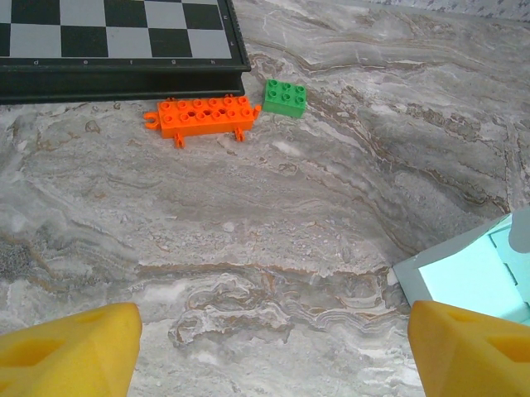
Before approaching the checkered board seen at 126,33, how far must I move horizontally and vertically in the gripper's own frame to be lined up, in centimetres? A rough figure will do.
15 cm to the left, then 8 cm up

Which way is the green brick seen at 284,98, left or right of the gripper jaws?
right

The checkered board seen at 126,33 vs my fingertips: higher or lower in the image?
higher

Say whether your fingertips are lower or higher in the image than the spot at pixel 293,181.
lower

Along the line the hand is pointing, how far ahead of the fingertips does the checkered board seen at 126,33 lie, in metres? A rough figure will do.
0.29 m

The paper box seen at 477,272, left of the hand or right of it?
right

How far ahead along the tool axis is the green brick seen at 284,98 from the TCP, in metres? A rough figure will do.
0.31 m

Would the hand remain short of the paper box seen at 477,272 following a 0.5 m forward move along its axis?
no

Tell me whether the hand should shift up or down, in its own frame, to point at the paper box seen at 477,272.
down

